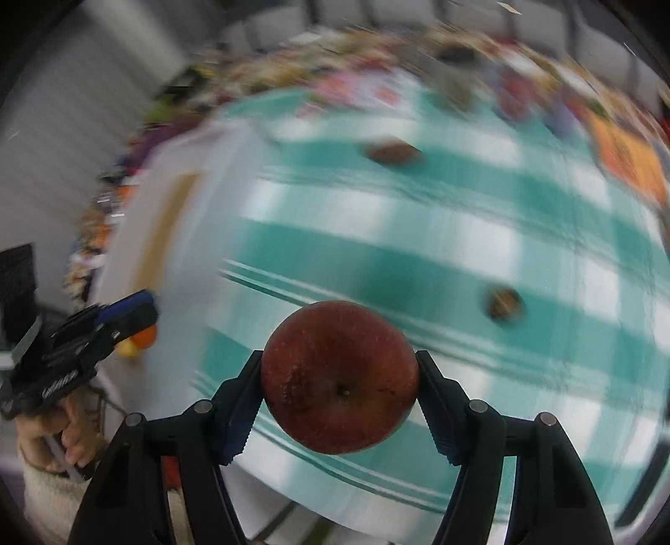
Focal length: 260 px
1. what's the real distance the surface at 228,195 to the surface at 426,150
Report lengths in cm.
30.4 cm
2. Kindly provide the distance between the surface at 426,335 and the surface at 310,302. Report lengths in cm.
14.3 cm
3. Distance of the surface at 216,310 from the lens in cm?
36.3 cm
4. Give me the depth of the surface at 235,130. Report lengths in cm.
33.3 cm
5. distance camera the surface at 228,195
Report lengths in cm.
34.5 cm
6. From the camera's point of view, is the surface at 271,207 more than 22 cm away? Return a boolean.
true
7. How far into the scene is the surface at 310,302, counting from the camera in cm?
31.8 cm
